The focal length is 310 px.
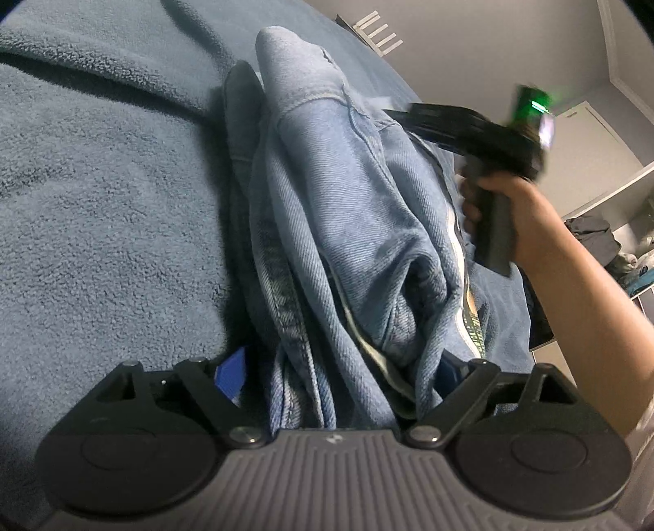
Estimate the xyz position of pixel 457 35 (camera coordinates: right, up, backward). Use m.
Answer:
(0.856, 1.628, -1.462)

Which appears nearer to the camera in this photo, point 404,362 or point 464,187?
point 404,362

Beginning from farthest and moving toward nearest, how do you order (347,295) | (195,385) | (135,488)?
(347,295) > (195,385) > (135,488)

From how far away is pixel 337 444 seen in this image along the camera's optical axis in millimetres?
57

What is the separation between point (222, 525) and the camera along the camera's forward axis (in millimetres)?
34

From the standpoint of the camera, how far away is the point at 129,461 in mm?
41

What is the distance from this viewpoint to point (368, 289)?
0.383ft

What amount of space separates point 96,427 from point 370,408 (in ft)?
0.293

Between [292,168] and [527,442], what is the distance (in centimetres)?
12.9

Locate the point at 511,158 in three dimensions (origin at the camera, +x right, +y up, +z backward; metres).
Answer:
(0.167, 0.108, -0.234)

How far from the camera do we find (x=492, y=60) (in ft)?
5.303

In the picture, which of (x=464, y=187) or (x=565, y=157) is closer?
(x=464, y=187)

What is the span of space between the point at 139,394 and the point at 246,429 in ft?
0.110

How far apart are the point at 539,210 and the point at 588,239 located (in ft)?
5.822

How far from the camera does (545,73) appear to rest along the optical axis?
5.429 feet

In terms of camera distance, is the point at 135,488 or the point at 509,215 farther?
the point at 509,215

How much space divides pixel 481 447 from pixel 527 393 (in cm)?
2.8

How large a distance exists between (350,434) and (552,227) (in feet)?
0.935

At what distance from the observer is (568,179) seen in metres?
2.024

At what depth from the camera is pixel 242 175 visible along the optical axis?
0.499 ft

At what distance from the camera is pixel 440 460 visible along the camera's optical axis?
0.163 feet

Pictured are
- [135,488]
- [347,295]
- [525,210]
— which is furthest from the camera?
[525,210]

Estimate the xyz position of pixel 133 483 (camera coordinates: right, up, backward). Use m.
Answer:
(-0.036, -0.038, -0.036)
